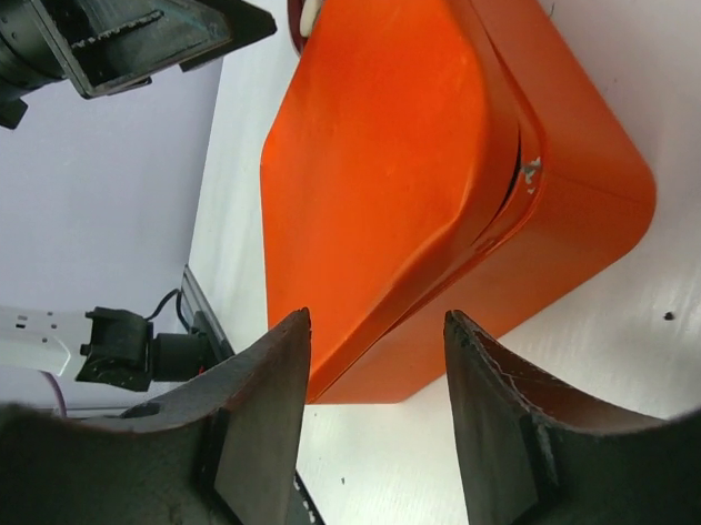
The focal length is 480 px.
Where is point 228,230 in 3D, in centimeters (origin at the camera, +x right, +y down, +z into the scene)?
(-16.2, -4.3, 65.4)

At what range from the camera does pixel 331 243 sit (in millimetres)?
204

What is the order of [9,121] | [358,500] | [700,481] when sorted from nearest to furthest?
[700,481] → [358,500] → [9,121]

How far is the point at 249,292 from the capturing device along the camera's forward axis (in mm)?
536

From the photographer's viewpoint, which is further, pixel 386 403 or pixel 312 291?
pixel 386 403

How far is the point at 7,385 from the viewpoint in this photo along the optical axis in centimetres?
83.6

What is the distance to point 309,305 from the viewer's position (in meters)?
0.22

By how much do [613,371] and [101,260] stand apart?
883mm

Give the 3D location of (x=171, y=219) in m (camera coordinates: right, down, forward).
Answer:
(-0.323, -0.079, 0.893)

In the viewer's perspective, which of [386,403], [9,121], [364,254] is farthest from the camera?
[9,121]

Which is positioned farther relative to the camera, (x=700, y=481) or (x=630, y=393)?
(x=630, y=393)

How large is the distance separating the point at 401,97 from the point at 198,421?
5.21 inches

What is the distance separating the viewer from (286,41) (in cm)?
52.1

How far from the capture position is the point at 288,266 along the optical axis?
0.25 metres

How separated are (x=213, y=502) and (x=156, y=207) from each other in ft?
2.90

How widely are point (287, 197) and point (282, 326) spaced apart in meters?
0.15

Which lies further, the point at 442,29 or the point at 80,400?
the point at 80,400

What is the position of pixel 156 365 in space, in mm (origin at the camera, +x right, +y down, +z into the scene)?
(-235, 126, 598)

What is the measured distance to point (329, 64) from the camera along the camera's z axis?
0.782ft

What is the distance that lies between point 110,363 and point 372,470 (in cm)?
40.5

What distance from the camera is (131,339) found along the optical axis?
22.99 inches

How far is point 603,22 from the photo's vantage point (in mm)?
170

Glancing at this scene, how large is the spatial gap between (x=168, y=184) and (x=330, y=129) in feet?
2.38
